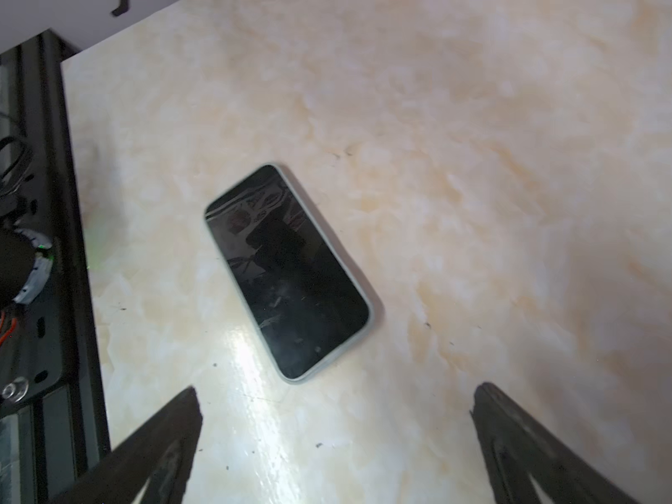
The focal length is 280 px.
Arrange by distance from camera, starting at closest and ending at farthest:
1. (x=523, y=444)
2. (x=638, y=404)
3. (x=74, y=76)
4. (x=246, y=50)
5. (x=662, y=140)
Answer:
(x=523, y=444) → (x=638, y=404) → (x=662, y=140) → (x=246, y=50) → (x=74, y=76)

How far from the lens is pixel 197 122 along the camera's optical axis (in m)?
0.271

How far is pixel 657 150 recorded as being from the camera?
0.195m

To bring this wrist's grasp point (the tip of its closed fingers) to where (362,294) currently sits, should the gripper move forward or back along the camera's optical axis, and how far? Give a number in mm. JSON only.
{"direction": "forward", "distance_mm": 92}

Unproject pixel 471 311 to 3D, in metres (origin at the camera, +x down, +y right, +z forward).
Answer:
(0.036, 0.090, 0.187)

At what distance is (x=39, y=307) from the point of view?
0.741 feet

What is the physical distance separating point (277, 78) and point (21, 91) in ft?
1.022

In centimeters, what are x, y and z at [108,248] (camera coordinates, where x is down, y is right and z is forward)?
(-0.3, -19.7, 24.6)

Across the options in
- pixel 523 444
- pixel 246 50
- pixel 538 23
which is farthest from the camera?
pixel 246 50

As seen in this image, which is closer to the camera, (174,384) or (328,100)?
(174,384)

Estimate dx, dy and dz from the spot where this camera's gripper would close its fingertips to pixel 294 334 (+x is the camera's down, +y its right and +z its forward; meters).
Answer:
(0.004, -0.029, 0.094)

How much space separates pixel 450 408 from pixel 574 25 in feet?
1.012

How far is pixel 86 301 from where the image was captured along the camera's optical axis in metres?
0.237

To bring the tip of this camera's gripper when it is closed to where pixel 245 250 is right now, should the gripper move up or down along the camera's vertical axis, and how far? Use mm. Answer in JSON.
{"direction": "up", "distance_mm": 49}

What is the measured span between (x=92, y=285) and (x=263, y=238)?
15.4cm

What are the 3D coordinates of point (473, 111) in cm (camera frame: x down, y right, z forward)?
(-10.8, 11.4, 22.7)

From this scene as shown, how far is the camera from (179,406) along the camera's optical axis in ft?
0.283

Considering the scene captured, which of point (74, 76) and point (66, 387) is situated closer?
point (66, 387)

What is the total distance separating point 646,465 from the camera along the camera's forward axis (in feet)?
0.500

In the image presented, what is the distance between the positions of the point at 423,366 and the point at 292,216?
13.3cm

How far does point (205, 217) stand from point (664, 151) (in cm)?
34.1

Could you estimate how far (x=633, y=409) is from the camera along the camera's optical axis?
6.28 inches

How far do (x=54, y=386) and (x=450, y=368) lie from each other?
0.279 m

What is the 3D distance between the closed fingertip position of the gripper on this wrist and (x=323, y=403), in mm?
101

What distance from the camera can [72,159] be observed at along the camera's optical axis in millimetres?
287

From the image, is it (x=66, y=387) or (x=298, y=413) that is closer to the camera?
(x=298, y=413)

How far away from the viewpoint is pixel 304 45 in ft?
0.911
